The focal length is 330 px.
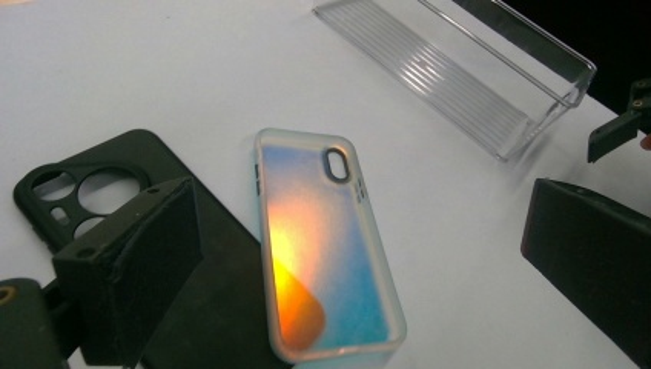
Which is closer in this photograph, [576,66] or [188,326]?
[188,326]

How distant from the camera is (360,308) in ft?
0.635

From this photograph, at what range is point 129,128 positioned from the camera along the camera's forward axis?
0.710 ft

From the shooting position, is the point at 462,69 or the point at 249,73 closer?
the point at 249,73

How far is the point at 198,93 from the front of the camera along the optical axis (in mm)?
249

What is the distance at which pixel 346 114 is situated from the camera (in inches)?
11.02

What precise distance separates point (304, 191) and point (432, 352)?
0.125 m

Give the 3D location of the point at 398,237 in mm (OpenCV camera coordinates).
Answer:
(50, 36, 228)

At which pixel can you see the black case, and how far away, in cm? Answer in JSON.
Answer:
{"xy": [115, 176], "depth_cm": 19.1}

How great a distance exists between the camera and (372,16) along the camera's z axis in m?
0.376

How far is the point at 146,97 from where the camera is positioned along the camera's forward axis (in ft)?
0.765

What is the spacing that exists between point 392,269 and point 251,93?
170 mm

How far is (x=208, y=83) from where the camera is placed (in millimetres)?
256

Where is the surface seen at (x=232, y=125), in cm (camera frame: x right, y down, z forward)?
(-6.7, -4.3, 24.1)

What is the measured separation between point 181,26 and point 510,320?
0.338 metres

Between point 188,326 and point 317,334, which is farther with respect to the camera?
point 317,334

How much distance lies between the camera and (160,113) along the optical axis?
0.753 ft

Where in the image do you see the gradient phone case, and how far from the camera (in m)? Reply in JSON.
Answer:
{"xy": [323, 237], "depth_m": 0.212}

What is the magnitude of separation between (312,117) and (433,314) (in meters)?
0.167
